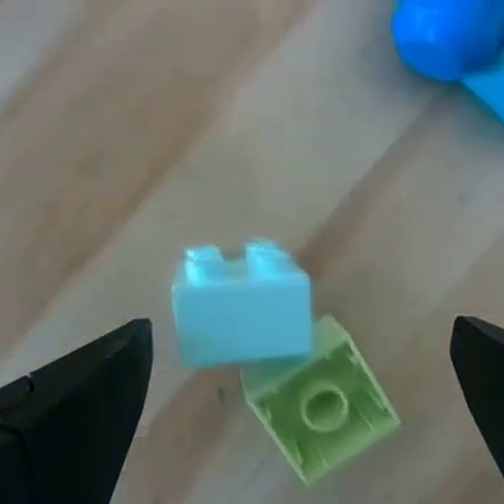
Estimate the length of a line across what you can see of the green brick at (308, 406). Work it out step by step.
True size ~ 3.1 cm
Endpoints: (268, 433), (367, 368)
Apparent size = sqrt((367 - 268)**2 + (433 - 368)**2) = 118 px
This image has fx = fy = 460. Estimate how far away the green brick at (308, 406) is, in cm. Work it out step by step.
Distance from the camera = focal length * true size / apparent size = 460 * 3.1 / 118 = 12.1 cm
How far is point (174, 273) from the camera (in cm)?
13.2
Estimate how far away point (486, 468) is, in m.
0.161
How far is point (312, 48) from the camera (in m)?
0.126
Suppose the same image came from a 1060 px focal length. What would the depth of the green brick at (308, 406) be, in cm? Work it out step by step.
Distance from the camera = focal length * true size / apparent size = 1060 * 3.1 / 118 = 27.8 cm
